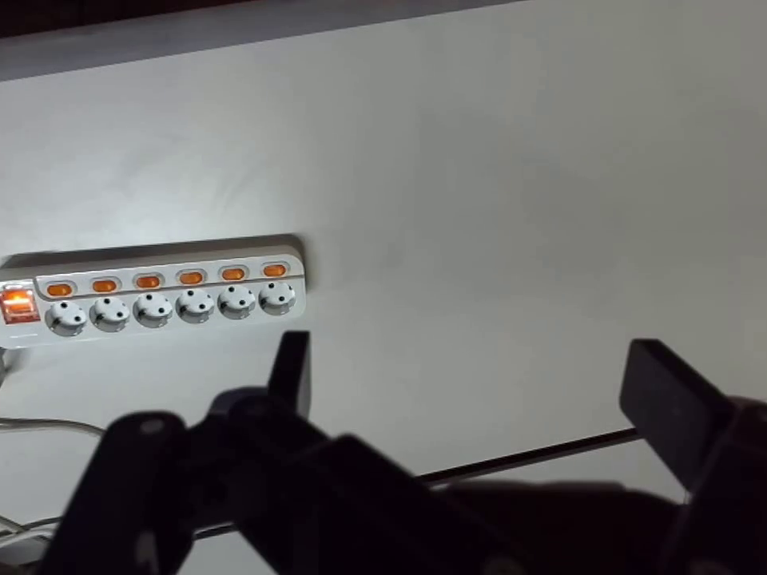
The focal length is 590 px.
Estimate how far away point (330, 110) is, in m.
0.585
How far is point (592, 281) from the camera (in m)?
0.724
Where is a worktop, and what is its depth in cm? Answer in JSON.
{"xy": [486, 224], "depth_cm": 66.6}
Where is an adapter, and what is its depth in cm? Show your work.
Pixel: (141, 292)
Edge pixels: (138, 246), (146, 333)
Size in pixels = sqrt((146 - 138)^2 + (333 - 246)^2) = 87 px
Actual size: about 9.2 cm
Depth = focal length * actual size / size in pixels = 590 * 9.2 / 87 = 62.4 cm
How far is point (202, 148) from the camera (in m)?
0.580
